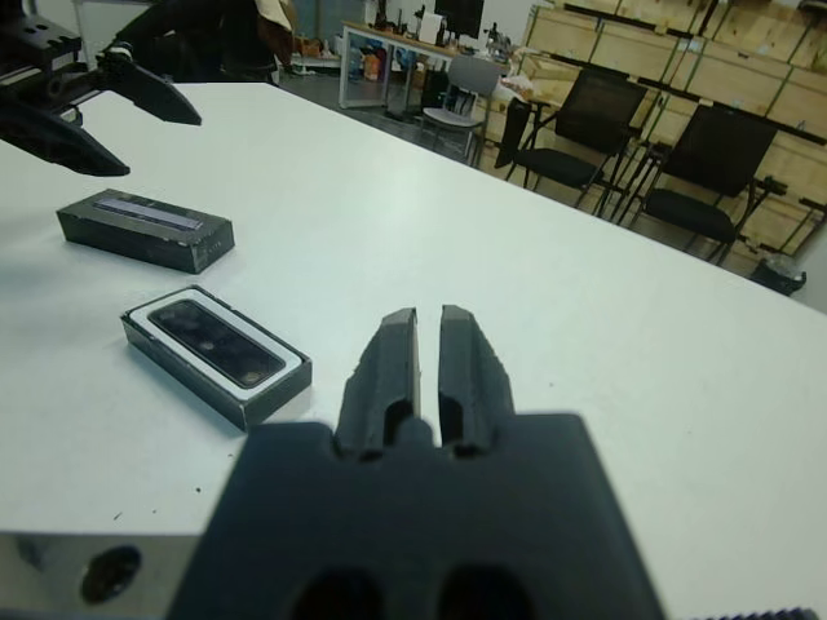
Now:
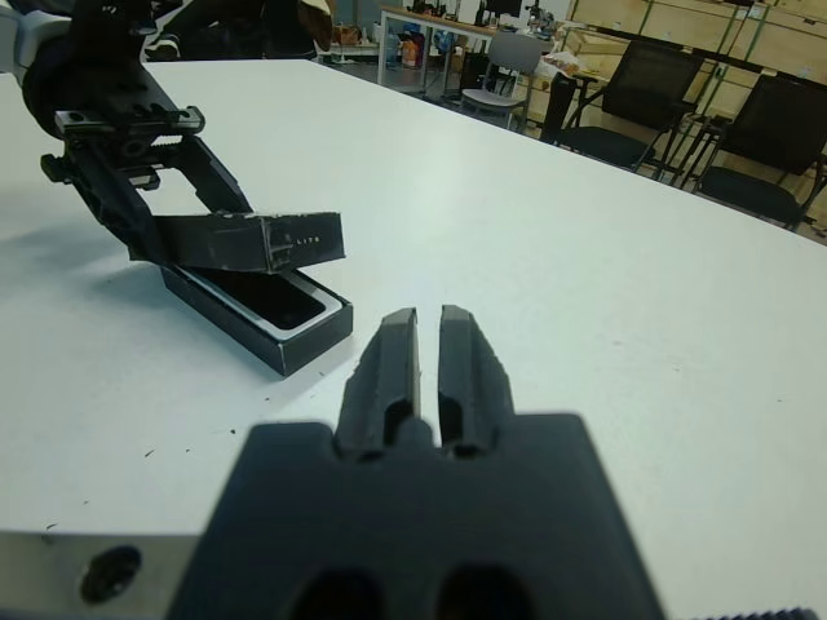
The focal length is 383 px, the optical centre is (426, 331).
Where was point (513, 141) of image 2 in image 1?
[468, 175]
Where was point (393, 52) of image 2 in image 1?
[355, 65]
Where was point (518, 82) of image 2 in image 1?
[477, 103]
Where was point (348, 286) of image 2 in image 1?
[305, 337]
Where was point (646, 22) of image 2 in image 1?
[595, 51]
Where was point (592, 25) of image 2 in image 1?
[546, 51]
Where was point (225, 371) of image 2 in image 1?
[188, 428]
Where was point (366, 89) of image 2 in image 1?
[326, 117]
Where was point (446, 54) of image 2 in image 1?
[408, 71]
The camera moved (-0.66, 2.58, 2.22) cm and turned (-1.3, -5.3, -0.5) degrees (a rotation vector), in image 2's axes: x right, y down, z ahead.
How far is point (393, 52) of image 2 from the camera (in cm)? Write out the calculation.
Same point in image 1: (355, 65)
Lens distortion: small
With the camera's turn undone = (355, 65) rotated by (1.3, 5.3, 0.5) degrees = (393, 55)
Parallax in y = 55 - 52 = 3 px, too small to triangulate
Depth: about 374.7 cm
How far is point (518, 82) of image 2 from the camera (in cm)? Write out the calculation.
Same point in image 1: (477, 103)
Lens distortion: small
With the camera's turn undone = (477, 103) rotated by (1.3, 5.3, 0.5) degrees = (517, 88)
Parallax in y = 88 - 82 = 6 px, too small to triangulate
Depth: about 265.0 cm
